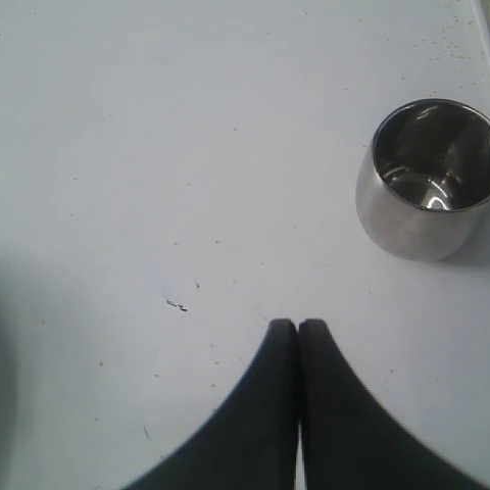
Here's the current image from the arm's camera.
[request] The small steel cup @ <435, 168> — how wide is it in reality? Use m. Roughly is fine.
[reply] 0.06
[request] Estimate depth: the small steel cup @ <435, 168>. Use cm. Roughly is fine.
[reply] 31
